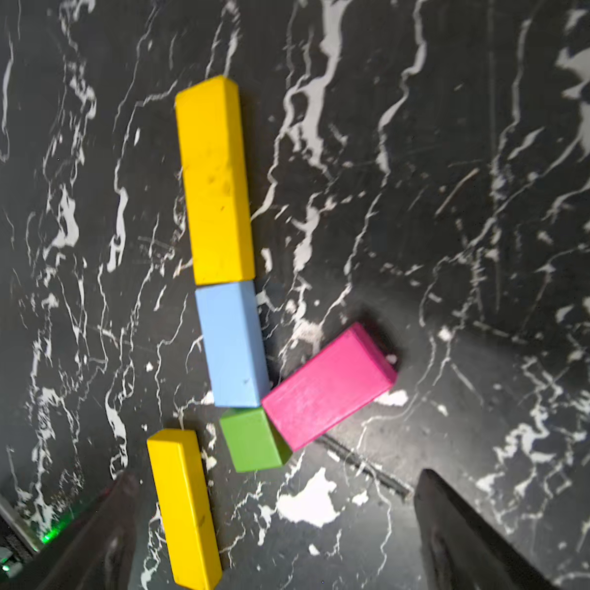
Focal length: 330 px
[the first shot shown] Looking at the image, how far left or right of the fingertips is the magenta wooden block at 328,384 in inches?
right: 0.8 inches
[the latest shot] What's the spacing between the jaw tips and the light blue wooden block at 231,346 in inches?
3.2 inches
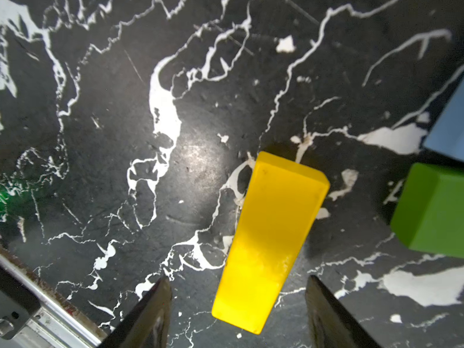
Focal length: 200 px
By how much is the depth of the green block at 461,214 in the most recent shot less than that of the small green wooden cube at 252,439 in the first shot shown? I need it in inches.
3.9 inches
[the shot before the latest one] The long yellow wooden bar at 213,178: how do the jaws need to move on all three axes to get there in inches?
left: 1.3 inches; up: 2.6 inches; forward: 4.1 inches
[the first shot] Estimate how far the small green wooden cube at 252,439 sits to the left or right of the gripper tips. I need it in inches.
left: 0.6 inches
